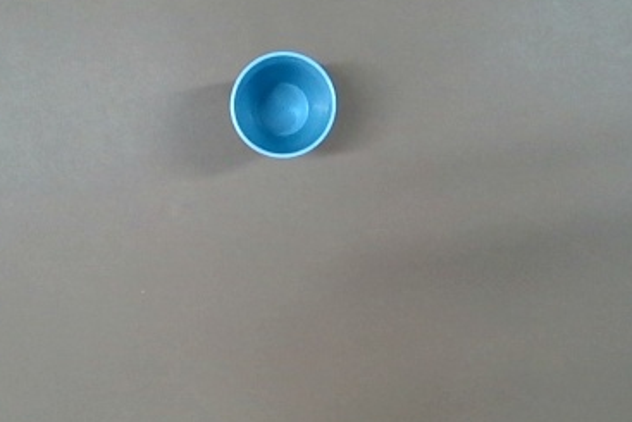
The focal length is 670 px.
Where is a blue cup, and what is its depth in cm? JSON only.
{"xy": [283, 93], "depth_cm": 57.3}
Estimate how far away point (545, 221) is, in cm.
61.4
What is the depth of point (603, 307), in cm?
62.7
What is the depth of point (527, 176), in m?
0.608
